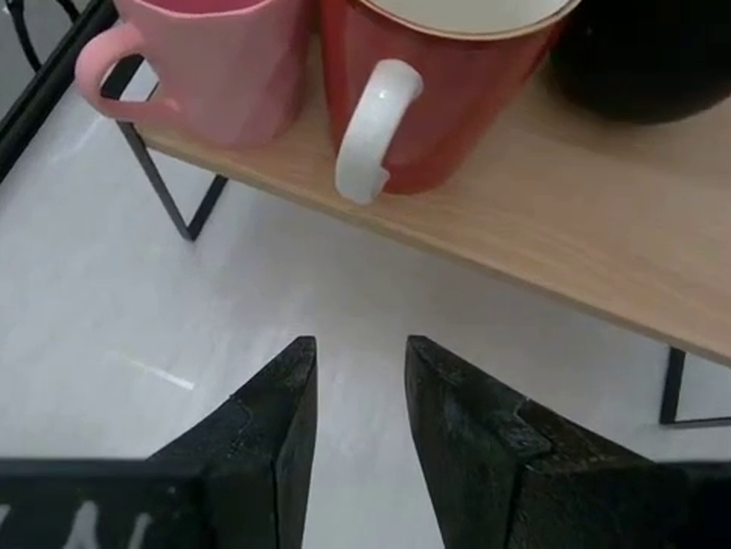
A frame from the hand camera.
Operator: If you cut the photo in half but wanted to keep the black mug located at (655, 58), which half would you throw away, right or left?
Robot: left
Operator: To centre the black mug located at (655, 58) in a zoomed-in view, which direction should the view window pan, left or right?
Robot: right
